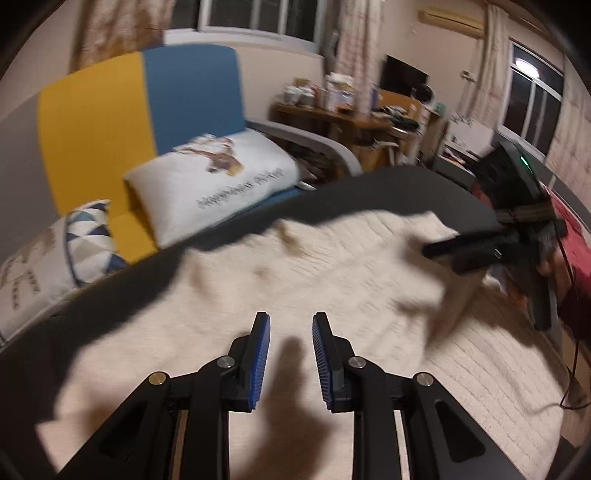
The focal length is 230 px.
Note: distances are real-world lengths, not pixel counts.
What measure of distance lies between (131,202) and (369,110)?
5.078 feet

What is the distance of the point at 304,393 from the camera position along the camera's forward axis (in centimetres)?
11.8

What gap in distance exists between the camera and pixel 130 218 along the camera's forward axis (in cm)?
56.5

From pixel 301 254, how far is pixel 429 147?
9.460ft

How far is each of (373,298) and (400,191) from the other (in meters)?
0.32

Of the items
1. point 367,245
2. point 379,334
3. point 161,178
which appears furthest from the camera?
point 161,178

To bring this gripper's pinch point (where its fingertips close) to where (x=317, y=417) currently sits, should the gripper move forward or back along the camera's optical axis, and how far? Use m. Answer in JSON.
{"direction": "back", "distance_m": 0.022}

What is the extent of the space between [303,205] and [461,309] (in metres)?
0.24

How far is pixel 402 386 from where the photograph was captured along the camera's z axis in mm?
66

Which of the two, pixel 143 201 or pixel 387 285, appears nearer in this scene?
pixel 387 285

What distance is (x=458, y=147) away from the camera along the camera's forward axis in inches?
70.74

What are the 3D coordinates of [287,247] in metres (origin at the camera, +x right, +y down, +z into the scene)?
(-0.003, -0.010, 0.224)

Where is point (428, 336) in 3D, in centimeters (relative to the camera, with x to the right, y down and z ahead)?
(11.8, 6.7, 16.0)

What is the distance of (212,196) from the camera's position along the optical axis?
543mm

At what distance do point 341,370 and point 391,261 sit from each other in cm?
17.2

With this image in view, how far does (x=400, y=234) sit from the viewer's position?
261 mm

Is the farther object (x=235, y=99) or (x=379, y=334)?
(x=235, y=99)

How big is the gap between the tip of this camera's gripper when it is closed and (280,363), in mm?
31

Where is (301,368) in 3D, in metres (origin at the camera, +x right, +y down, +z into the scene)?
(0.007, 0.068, 0.130)

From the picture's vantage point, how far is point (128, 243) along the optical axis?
0.49 m

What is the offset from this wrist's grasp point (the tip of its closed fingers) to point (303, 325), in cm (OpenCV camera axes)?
(0.9, 1.2, 2.2)

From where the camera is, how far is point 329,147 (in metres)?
0.60

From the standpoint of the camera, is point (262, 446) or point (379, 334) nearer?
point (262, 446)

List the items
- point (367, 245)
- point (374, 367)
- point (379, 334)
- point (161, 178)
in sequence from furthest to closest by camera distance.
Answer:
point (161, 178) > point (367, 245) > point (379, 334) > point (374, 367)

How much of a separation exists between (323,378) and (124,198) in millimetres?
764

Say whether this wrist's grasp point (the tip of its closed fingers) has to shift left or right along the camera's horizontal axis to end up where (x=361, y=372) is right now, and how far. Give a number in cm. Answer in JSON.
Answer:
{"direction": "right", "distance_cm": 2.5}

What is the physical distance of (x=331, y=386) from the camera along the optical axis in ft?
0.23
